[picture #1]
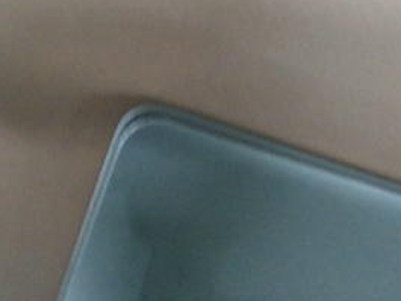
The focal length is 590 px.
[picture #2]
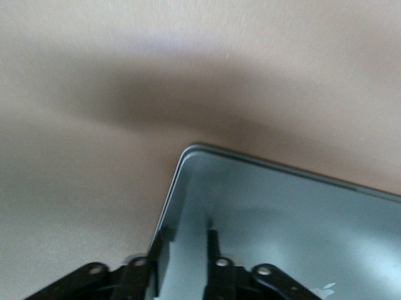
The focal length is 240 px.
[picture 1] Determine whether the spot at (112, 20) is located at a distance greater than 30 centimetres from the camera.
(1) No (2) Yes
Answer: (1) No
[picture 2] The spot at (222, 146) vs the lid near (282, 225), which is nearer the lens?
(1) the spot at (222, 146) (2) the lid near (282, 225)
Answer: (1) the spot at (222, 146)
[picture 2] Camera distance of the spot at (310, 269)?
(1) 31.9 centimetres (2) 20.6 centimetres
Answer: (2) 20.6 centimetres
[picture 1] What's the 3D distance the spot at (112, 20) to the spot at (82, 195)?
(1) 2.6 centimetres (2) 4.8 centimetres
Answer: (2) 4.8 centimetres
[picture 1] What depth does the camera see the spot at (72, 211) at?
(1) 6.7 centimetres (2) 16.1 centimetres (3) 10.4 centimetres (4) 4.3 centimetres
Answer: (2) 16.1 centimetres
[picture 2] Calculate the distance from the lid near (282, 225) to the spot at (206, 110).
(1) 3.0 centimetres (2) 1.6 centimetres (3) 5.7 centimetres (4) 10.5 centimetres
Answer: (4) 10.5 centimetres
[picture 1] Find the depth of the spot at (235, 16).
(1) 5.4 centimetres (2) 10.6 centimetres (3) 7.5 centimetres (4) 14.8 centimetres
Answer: (4) 14.8 centimetres
